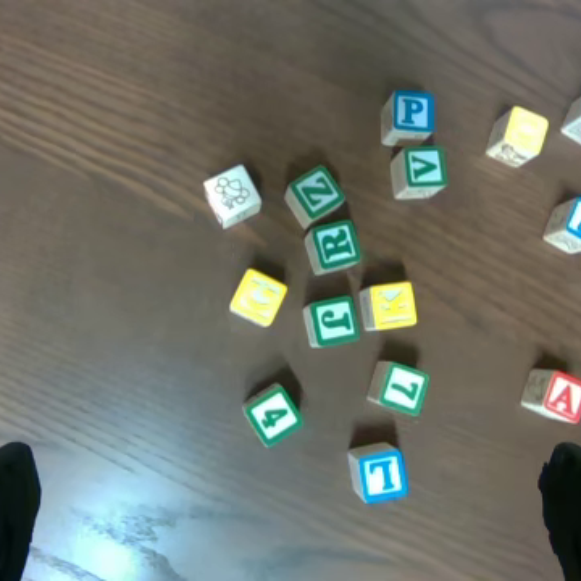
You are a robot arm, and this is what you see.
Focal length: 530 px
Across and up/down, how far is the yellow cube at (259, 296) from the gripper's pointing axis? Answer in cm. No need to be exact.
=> In the gripper's own frame, pointing the fingers straight at the yellow cube at (259, 296) calls for a shift of 2 cm to the left and 9 cm down.
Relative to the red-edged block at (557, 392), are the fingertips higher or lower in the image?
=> In the image, the fingertips appear lower than the red-edged block at (557, 392).
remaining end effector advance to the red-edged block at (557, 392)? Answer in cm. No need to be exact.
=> About 23 cm along the axis.
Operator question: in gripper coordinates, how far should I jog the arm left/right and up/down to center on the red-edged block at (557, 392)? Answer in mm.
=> Aligning the claw with the red-edged block at (557, 392) in gripper coordinates takes 193 mm to the right and 156 mm down.
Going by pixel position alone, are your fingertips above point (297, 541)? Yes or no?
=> Yes.
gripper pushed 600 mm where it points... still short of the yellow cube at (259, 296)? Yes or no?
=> No
